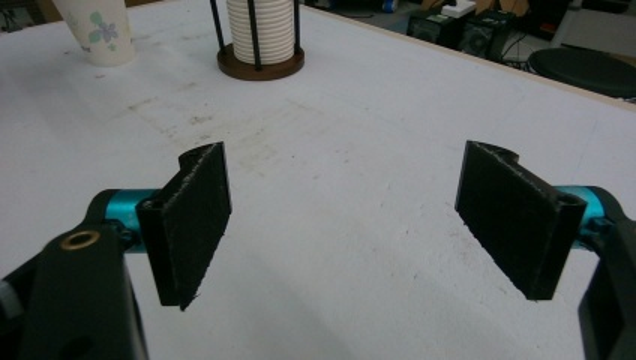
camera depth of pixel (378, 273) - 193 millimeters.
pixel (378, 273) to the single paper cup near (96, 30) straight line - 399 millimeters.
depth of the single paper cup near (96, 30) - 362 millimeters.
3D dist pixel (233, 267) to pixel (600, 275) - 170 millimeters.
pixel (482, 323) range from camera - 173 millimeters.
